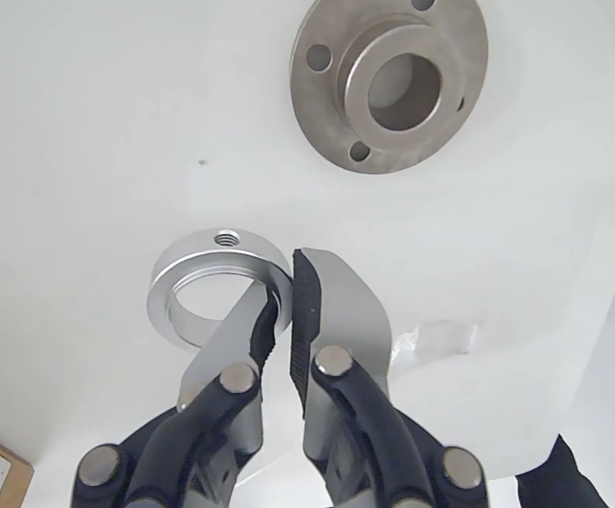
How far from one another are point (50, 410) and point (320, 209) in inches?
8.02

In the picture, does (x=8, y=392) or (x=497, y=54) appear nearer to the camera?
(x=497, y=54)

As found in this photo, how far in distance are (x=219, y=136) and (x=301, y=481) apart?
283 millimetres

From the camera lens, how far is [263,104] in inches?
4.33

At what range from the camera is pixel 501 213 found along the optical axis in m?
0.140

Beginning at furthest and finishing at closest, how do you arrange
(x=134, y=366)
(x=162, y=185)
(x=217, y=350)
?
(x=134, y=366) → (x=162, y=185) → (x=217, y=350)

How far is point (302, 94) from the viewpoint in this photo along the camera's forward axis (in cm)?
10.2

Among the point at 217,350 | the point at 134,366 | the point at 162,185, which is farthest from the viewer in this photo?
the point at 134,366

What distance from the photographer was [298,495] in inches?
12.01

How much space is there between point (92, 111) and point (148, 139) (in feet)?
0.058

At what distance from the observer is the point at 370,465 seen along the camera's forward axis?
2.64 inches

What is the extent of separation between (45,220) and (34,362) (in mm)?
95

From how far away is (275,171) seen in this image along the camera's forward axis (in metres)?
0.124

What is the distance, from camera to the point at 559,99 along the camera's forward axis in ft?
0.377

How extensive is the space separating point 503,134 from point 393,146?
4.7 centimetres

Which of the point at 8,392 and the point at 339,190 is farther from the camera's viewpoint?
the point at 8,392

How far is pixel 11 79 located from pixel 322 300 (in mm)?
111

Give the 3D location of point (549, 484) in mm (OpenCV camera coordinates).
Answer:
(465, 447, 687)

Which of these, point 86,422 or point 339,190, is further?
point 86,422

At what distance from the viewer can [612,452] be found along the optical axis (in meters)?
1.585

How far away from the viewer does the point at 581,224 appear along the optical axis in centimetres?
14.6

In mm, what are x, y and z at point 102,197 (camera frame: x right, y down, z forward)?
(-74, -19, 125)

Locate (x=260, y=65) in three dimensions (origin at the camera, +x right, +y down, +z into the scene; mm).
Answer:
(-14, -53, 103)
